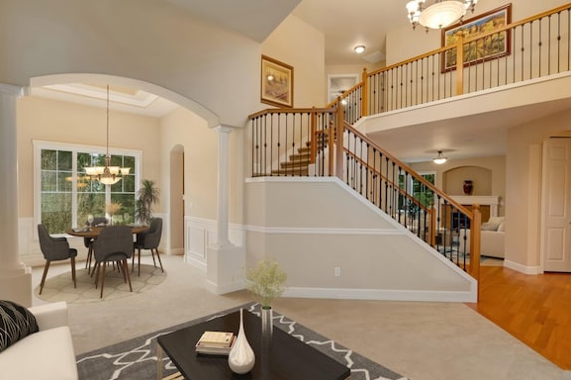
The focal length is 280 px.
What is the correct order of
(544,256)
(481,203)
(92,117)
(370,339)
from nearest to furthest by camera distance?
(370,339)
(544,256)
(92,117)
(481,203)

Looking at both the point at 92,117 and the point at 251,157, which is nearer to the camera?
the point at 251,157

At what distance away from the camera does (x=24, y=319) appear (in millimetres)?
1903

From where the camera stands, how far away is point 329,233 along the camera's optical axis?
13.1 feet

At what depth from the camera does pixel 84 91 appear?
18.7ft

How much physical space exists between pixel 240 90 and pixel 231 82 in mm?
195

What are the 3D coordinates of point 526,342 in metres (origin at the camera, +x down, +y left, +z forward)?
(1.49, -2.35, 2.80)

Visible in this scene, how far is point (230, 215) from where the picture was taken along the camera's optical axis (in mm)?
4634

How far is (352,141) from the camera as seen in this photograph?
5.97 meters

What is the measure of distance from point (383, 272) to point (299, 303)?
4.05 ft

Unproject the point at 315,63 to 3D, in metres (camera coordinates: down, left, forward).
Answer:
(-2.87, -0.67, 6.53)

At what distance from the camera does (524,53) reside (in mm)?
5277

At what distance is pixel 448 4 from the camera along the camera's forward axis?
3.52 meters

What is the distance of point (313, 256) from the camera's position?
13.2 ft

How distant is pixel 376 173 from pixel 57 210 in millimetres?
6396

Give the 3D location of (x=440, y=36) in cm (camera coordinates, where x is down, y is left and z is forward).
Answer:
(-338, -341, 639)

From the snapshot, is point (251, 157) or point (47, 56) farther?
point (251, 157)

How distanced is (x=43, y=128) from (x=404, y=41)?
8.19 metres

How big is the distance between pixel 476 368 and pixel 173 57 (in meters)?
4.57

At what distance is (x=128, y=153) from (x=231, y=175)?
370 cm

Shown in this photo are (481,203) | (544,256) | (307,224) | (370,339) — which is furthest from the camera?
(481,203)

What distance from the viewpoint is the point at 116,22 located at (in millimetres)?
3210

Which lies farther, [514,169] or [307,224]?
[514,169]
